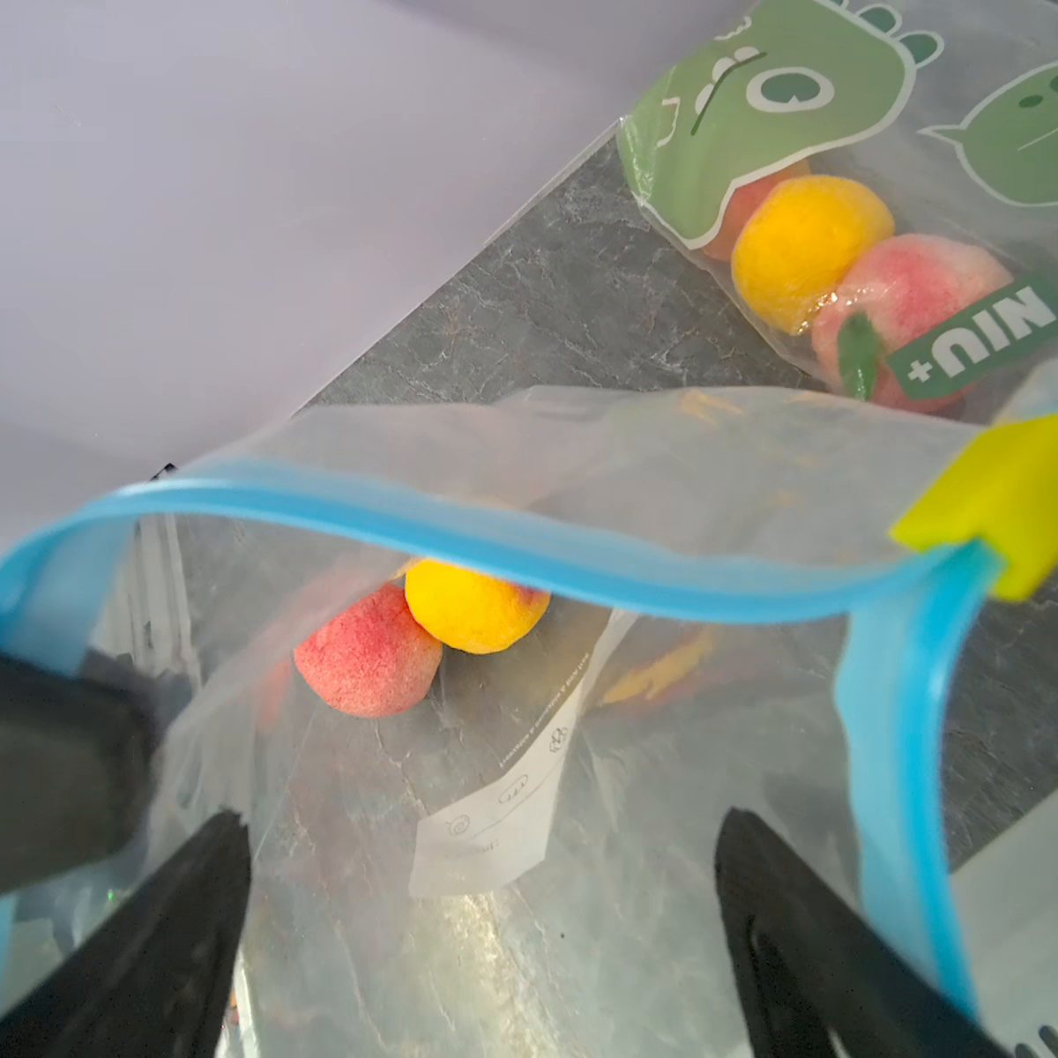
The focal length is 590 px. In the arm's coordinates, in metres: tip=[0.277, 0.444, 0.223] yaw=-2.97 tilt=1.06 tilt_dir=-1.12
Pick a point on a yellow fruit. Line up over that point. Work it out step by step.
Yellow fruit: pixel (474, 606)
Going straight down, the gripper lands at: (689, 877)
Offset right in the picture ≈ -0.067 m
Offset up in the picture ≈ 0.101 m
Picture right, in the arm's axes = (cos(yaw), sin(yaw)) = (cos(-2.97), sin(-2.97)) = (-0.985, -0.171)
Picture up, in the arm's axes = (-sin(yaw), cos(yaw)) = (0.171, -0.985)
Move = offset right × picture right + offset up × picture up = -0.067 × (-0.985, -0.171) + 0.101 × (0.171, -0.985) = (0.083, -0.088) m
Target = tip + move = (0.277, 0.444) + (0.083, -0.088) = (0.360, 0.356) m
Distance to move = √(0.083² + (-0.088)²) = 0.121 m
Lined up before the move (within 0.02 m)? 0.121 ≥ 0.02, so no
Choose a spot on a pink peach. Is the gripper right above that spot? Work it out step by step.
Pink peach: pixel (368, 654)
Going straight down, the gripper lands at: (689, 877)
Offset right in the picture ≈ -0.129 m
Offset up in the picture ≈ 0.089 m
Picture right, in the arm's axes = (cos(yaw), sin(yaw)) = (cos(-2.97), sin(-2.97)) = (-0.985, -0.171)
Picture up, in the arm's axes = (-sin(yaw), cos(yaw)) = (0.171, -0.985)
Move = offset right × picture right + offset up × picture up = -0.129 × (-0.985, -0.171) + 0.089 × (0.171, -0.985) = (0.142, -0.066) m
Target = tip + move = (0.277, 0.444) + (0.142, -0.066) = (0.419, 0.378) m
Distance to move = √(0.142² + (-0.066)²) = 0.157 m
Lined up (within 0.02 m)? 0.157 ≥ 0.02, so no
